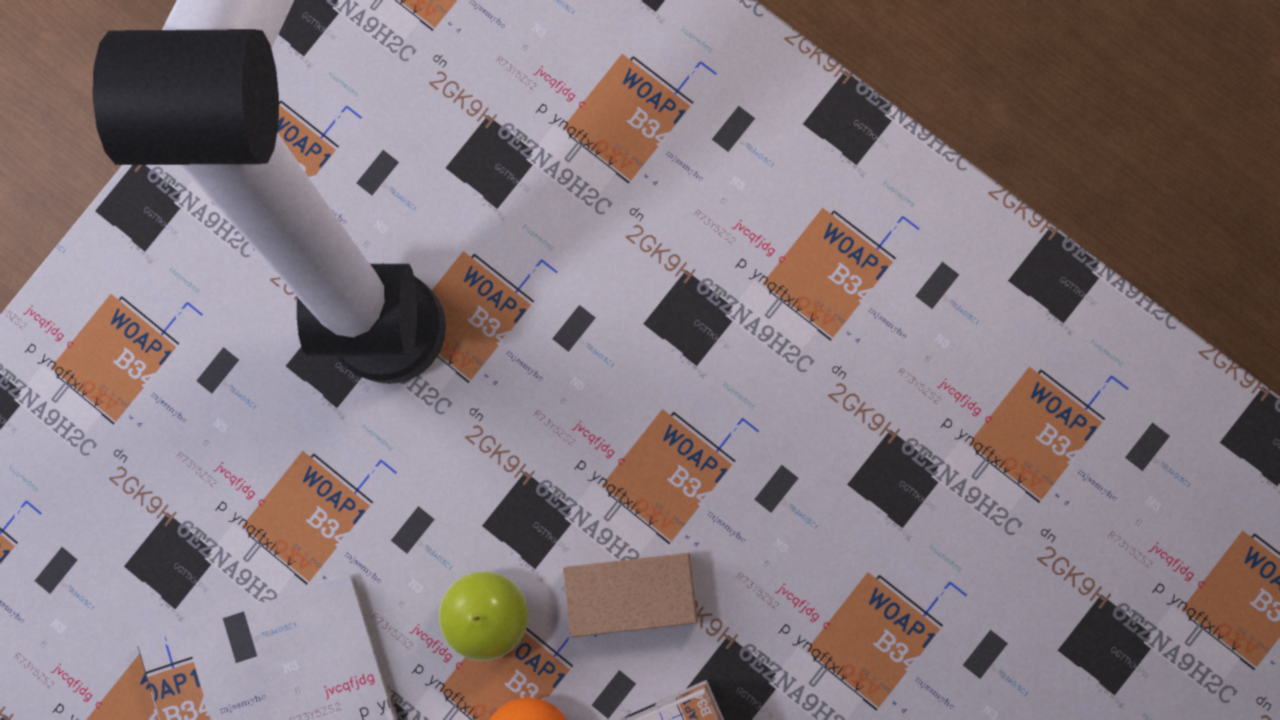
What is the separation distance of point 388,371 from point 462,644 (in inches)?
7.61

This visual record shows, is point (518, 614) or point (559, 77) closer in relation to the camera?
point (518, 614)

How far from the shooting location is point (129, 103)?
749 mm

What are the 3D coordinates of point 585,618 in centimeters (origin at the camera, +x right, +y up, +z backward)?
(-3.7, -17.6, -117.5)

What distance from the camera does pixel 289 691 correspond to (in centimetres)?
119.4

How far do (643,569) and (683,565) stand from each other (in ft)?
0.090

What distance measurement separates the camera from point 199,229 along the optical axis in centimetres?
124.2

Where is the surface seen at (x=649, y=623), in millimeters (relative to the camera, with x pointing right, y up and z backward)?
(6, -179, -1172)

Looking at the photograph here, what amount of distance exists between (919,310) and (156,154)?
60.5cm

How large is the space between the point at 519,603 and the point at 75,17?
1.083 m

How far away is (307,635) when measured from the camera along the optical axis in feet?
3.926

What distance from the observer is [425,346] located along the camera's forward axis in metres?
1.189

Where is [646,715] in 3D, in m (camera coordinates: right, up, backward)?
(0.004, -0.232, -1.127)

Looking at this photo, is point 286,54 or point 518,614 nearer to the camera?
point 518,614

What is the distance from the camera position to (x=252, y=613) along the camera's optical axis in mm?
1200

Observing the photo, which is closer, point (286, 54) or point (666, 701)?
point (666, 701)

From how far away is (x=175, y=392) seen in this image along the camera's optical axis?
123.2cm

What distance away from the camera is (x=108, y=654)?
121.7 centimetres

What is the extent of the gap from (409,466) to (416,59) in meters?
0.293

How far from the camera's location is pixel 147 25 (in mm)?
1917

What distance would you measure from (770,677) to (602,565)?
14.0 centimetres
